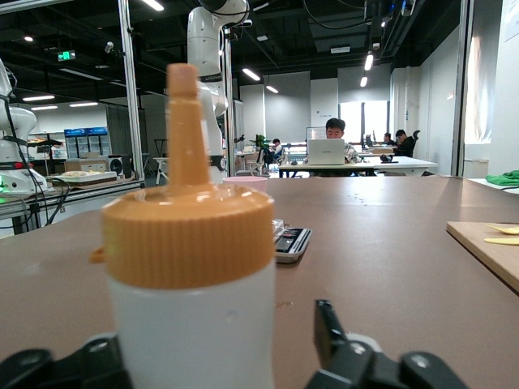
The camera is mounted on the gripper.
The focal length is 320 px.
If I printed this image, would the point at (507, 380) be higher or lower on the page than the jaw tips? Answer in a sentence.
In the image, the point at (507, 380) appears lower than the jaw tips.
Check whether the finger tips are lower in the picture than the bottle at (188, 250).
Yes.
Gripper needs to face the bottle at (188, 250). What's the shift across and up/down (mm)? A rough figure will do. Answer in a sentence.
7 mm to the left and 57 mm up should do it.
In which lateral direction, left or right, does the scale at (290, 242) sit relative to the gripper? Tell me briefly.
My answer: right.
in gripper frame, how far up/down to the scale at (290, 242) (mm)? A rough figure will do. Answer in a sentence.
In the tool frame, the vertical correction needed to align with the scale at (290, 242) is 55 mm down.
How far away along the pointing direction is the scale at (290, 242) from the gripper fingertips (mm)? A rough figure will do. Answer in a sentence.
That'd be 337 mm.
